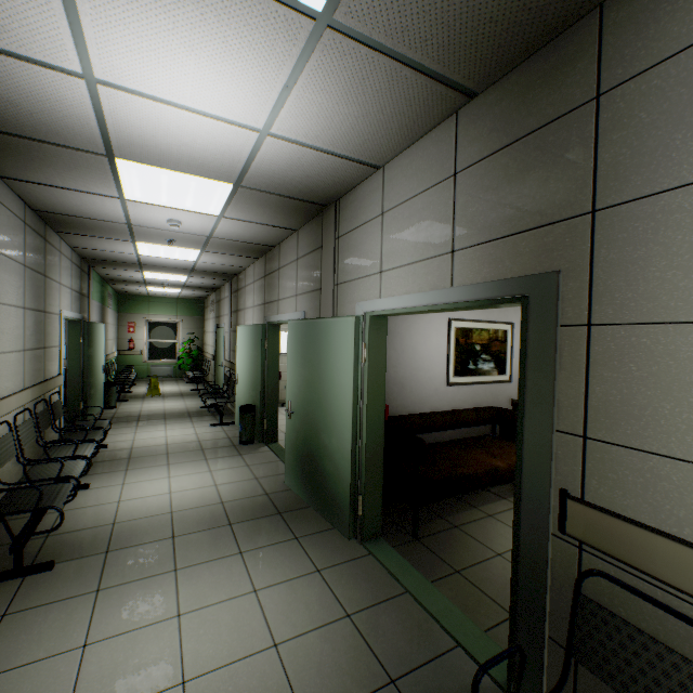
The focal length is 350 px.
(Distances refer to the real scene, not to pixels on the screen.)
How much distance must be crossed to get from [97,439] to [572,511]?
525cm

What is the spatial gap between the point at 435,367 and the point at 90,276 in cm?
761

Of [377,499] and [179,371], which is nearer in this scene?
[377,499]

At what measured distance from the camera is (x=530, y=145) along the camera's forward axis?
175 centimetres

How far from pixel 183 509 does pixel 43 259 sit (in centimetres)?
382

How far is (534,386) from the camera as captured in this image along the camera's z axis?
1.68m

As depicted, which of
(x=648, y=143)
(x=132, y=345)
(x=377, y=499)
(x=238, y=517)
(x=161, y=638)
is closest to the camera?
(x=648, y=143)

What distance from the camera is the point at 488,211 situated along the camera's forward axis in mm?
1969

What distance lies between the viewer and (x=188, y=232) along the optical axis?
16.0 feet

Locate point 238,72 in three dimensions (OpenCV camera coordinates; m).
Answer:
(-0.59, -1.50, 1.89)

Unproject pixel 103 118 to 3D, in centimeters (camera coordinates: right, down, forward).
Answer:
(-165, -155, 236)

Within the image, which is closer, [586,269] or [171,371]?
[586,269]

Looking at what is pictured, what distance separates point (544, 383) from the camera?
1.64 m

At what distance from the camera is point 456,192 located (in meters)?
2.19

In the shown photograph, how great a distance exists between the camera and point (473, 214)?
206 cm

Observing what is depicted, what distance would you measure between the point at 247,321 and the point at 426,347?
431cm

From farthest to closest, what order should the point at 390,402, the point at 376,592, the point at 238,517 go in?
the point at 390,402 → the point at 238,517 → the point at 376,592

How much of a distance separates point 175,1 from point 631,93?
1.94 m

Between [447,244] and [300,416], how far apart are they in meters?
2.55

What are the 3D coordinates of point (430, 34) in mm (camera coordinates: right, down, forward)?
(394, -1465, 1625)

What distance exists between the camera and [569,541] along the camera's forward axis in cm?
157

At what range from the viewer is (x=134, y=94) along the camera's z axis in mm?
2100

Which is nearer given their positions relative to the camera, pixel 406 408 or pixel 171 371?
pixel 406 408
